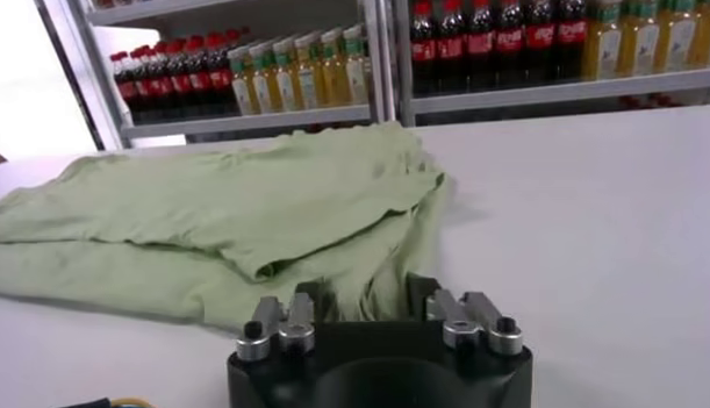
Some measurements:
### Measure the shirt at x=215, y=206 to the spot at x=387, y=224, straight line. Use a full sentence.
The distance separating the shirt at x=215, y=206 and the spot at x=387, y=224 is roughly 18.7 centimetres.

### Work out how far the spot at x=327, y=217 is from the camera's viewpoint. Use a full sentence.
The camera is separated from the spot at x=327, y=217 by 32.6 centimetres.

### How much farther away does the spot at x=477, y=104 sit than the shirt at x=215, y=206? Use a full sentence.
The depth of the spot at x=477, y=104 minus the depth of the shirt at x=215, y=206 comes out to 62.0 centimetres.

